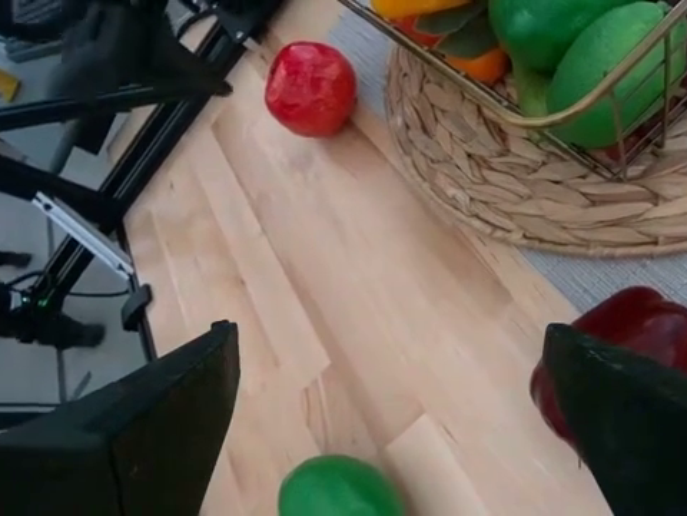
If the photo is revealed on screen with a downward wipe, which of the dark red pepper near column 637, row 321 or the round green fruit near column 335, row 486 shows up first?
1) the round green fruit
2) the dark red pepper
2
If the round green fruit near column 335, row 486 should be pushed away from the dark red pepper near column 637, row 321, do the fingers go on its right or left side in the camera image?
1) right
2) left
1
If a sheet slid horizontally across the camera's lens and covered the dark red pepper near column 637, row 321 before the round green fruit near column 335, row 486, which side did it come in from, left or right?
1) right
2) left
1
